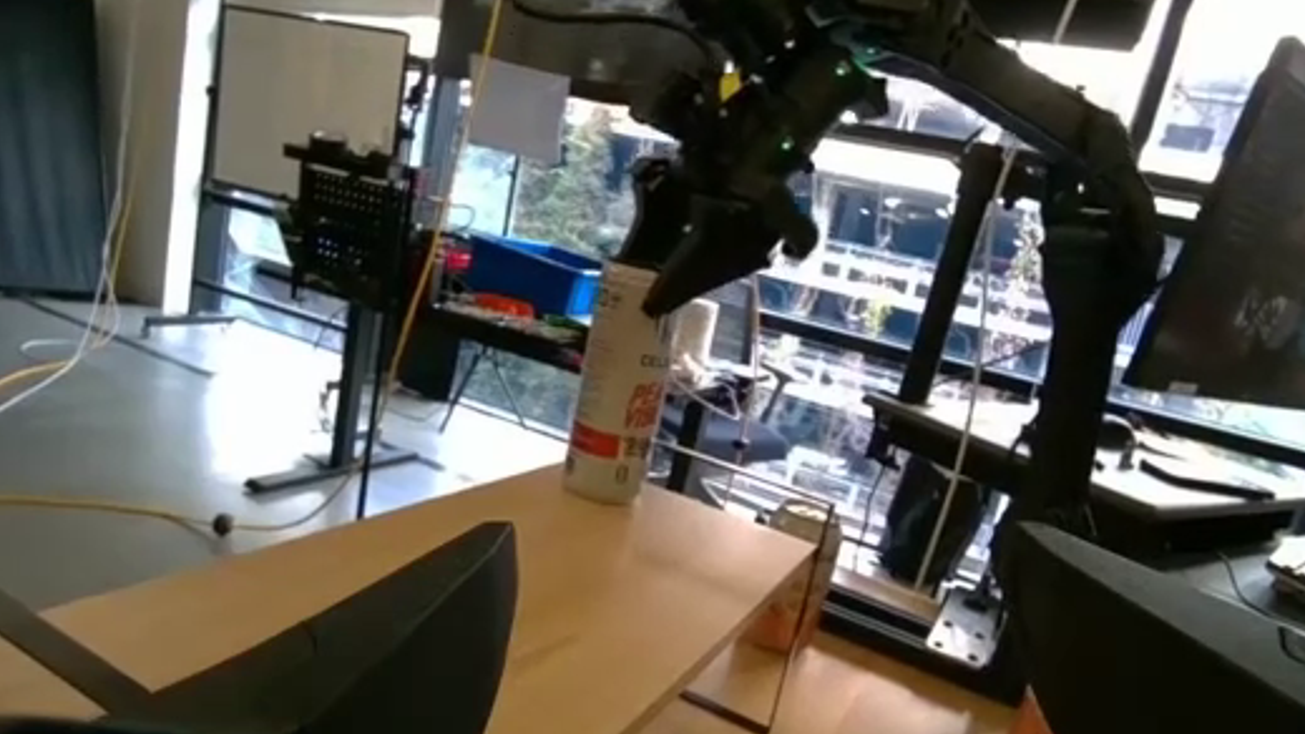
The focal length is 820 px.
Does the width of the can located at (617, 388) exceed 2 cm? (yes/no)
Yes
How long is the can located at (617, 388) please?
15.1 cm
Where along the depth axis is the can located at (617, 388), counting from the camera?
51.2 cm
